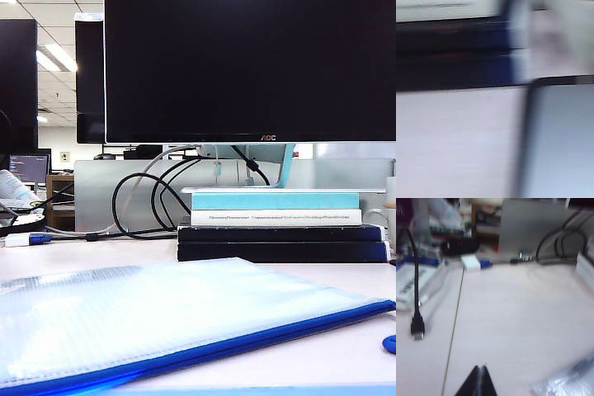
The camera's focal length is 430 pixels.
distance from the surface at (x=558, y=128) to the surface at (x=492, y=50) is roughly 106 millimeters
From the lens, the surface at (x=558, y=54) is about 385 millimeters away.
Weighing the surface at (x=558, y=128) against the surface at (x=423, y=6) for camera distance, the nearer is the surface at (x=558, y=128).
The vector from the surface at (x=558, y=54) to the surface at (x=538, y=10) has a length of 87 millimeters.
